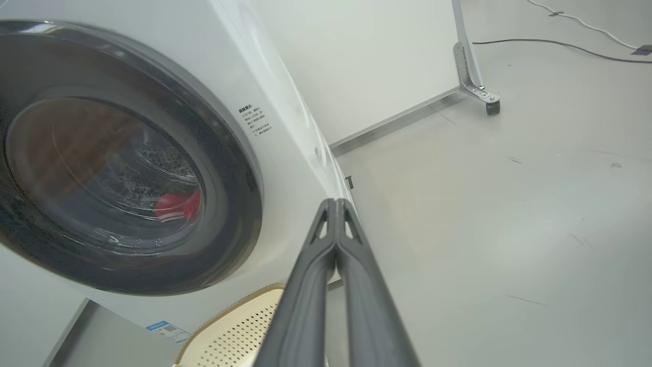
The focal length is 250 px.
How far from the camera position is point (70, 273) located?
429 mm

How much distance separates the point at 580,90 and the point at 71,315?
1936 mm

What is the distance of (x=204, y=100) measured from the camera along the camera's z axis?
30.2 cm

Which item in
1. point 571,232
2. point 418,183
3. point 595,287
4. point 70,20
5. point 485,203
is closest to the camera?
point 70,20

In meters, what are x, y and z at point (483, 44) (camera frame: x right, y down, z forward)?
(0.817, -0.810, 1.256)

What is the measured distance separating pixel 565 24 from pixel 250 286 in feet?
4.732

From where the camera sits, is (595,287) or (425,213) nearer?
(595,287)

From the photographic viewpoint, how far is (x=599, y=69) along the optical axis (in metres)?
0.715

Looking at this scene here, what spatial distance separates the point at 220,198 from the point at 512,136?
78.5 centimetres

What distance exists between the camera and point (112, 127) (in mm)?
389

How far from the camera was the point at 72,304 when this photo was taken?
3.146 ft

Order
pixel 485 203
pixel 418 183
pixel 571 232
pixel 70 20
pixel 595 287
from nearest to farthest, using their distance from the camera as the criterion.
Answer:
pixel 70 20
pixel 595 287
pixel 571 232
pixel 485 203
pixel 418 183

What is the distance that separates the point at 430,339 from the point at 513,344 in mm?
124

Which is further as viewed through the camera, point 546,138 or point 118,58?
point 546,138

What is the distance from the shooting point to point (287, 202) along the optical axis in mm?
437

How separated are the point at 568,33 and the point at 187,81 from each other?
1303mm

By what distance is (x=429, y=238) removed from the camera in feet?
1.923

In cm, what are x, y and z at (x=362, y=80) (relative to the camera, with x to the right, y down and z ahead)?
(12.9, -41.9, 86.2)

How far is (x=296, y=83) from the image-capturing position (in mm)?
852

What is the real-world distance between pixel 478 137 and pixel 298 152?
25.42 inches

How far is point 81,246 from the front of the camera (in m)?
0.448

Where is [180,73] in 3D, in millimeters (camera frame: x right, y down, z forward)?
(-177, -156, 300)

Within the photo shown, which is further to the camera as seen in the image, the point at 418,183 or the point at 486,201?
the point at 418,183
